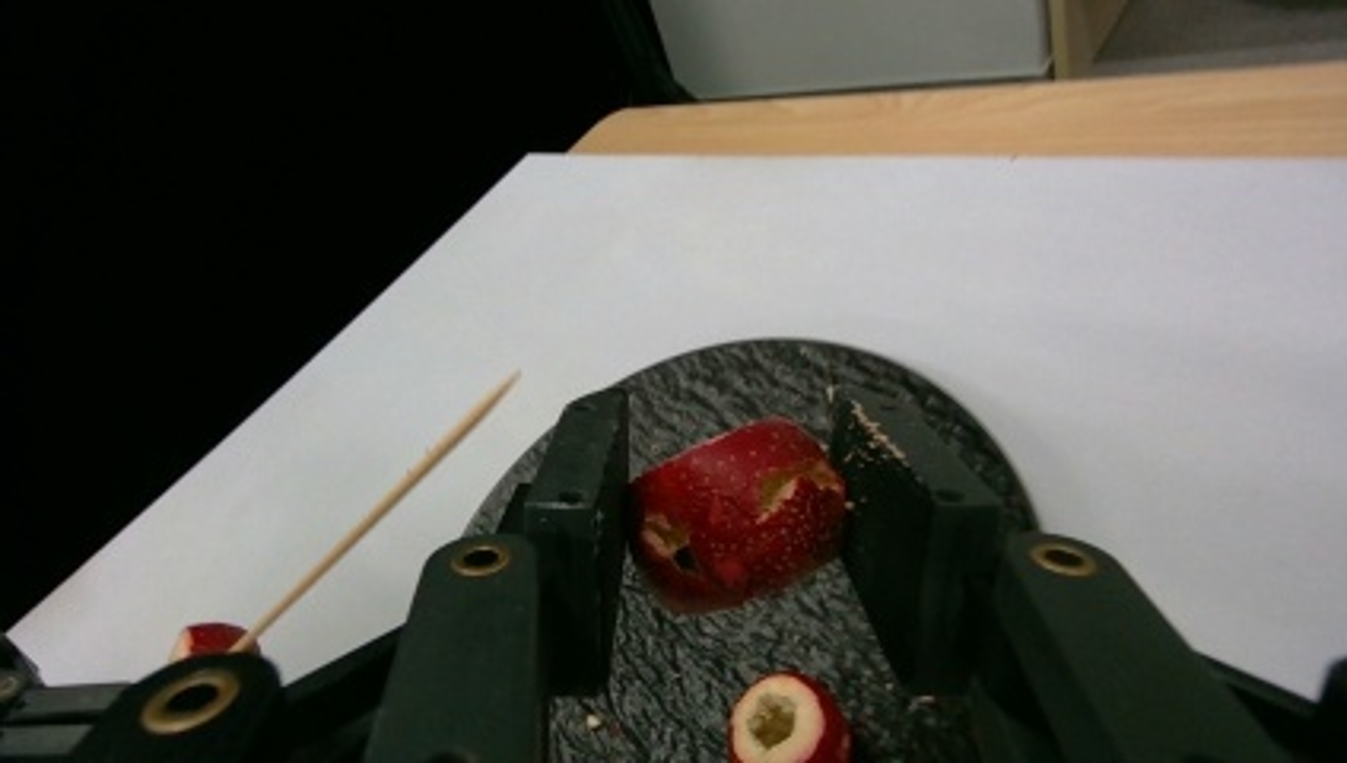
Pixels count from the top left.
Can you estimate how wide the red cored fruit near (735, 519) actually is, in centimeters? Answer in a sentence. The estimated width of the red cored fruit near (735, 519) is 2.1 centimeters.
